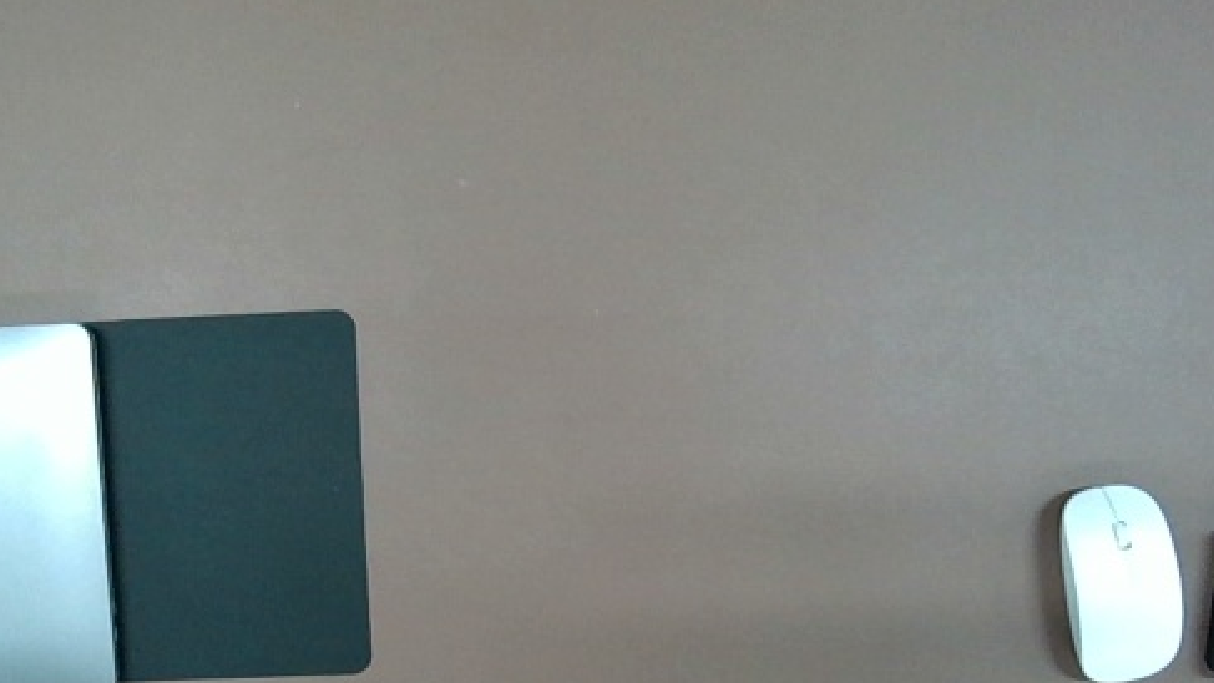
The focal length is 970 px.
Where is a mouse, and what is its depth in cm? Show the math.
Pixel: (1120, 562)
Opposite edges: (1110, 487), (1134, 680)
Span in pixels = √((1134 - 1110)² + (680 - 487)²) = 194 px
Physical span ≈ 10.9 cm
Depth = focal length × physical span / span in pixels = 970 × 10.9 / 194 = 54.5 cm
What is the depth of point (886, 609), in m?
0.554
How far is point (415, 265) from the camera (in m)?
0.541
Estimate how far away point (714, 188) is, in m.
0.538
